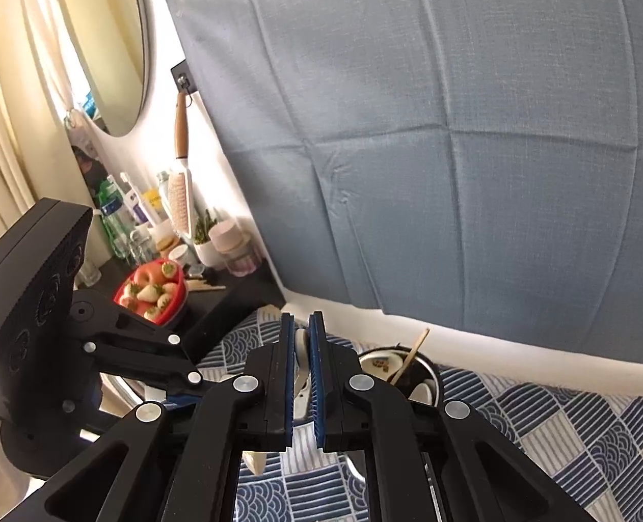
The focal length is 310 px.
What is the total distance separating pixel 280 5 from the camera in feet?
0.885

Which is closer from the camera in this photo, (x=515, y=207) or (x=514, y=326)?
(x=515, y=207)

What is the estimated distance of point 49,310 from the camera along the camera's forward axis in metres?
0.091

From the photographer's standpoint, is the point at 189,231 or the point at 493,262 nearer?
the point at 493,262

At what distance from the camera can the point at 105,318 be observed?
0.486 feet

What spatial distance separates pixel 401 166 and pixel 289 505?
16.92 inches

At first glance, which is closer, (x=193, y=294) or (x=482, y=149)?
(x=482, y=149)

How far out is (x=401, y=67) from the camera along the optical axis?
0.853 feet

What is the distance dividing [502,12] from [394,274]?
366 mm

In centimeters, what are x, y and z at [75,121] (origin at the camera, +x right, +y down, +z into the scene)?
(-83.1, -47.0, 74.4)

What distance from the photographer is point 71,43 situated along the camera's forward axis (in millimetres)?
591

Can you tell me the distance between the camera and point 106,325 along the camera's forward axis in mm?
145

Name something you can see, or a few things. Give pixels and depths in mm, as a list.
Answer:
- black side shelf [224, 298]: 570 mm
- cup [379, 366]: 292 mm

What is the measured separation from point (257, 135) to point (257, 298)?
0.331 meters

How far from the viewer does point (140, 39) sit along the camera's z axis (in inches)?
15.33

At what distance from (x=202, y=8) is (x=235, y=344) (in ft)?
1.846

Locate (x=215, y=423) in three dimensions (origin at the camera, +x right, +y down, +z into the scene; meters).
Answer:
(-0.024, 0.038, 0.063)

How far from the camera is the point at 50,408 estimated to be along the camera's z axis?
0.092 metres
